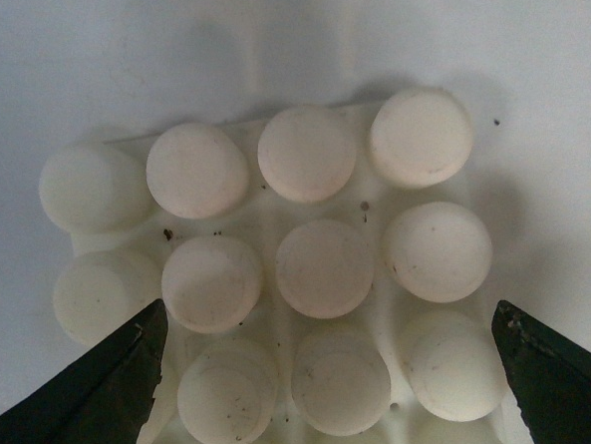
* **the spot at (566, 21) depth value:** 5 inches
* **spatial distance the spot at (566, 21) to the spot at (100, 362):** 6 inches
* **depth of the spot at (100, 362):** 3 inches
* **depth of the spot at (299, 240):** 4 inches
